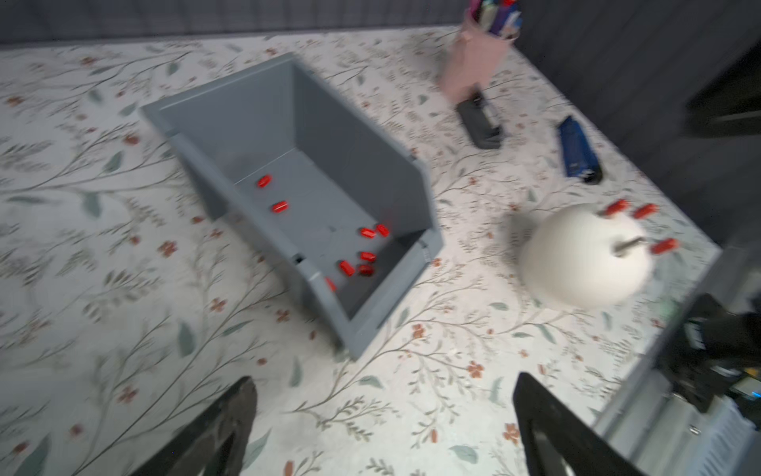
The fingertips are 187 millimeters off the work surface.
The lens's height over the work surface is 292 millimeters.
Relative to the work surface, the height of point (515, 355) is 0 millimeters.
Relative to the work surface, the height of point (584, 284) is 74 millimeters.
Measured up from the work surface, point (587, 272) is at 84 millimeters.
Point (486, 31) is 110 millimeters above the work surface.
